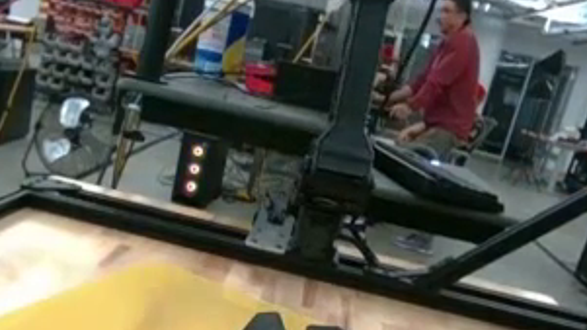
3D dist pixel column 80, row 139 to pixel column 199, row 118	2419 millimetres
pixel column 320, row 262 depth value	894 millimetres
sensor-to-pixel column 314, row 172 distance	742 millimetres
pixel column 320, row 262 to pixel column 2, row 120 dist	3371 millimetres
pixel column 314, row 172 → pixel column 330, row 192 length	30 millimetres
